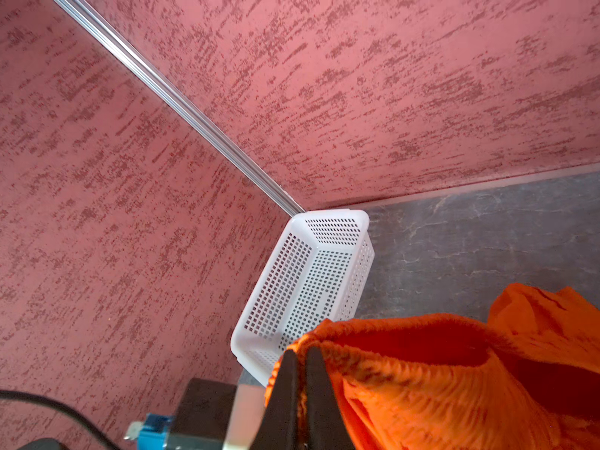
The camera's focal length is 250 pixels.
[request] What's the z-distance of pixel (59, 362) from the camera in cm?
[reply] 48.5 cm.
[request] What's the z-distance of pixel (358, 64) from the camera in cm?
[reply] 40.7 cm.
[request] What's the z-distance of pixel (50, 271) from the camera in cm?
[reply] 48.3 cm.
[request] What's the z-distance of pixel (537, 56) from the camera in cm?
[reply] 31.7 cm.
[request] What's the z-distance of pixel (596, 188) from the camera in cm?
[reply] 36.6 cm.
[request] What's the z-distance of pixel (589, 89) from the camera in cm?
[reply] 32.5 cm.
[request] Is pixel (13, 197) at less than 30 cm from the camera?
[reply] No.
